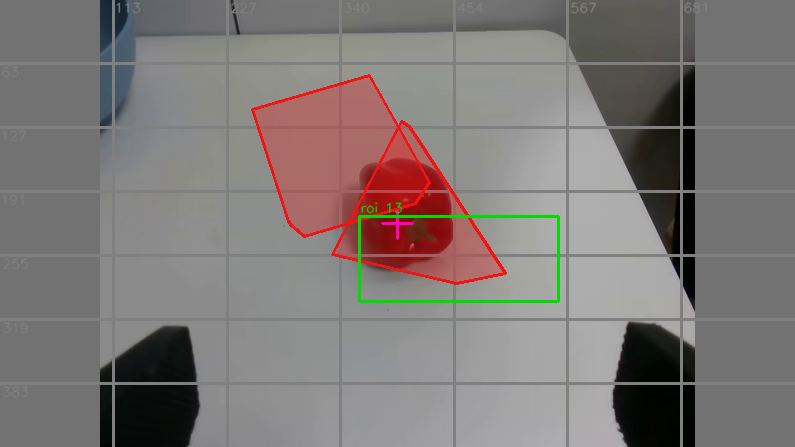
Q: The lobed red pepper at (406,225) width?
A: 73 mm
